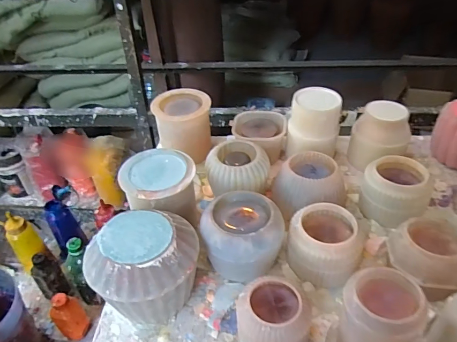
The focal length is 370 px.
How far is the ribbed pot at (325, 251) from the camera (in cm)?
47.5
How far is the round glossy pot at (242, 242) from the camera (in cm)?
48.0
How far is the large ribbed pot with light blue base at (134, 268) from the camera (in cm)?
43.5
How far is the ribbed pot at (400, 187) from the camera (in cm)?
54.0
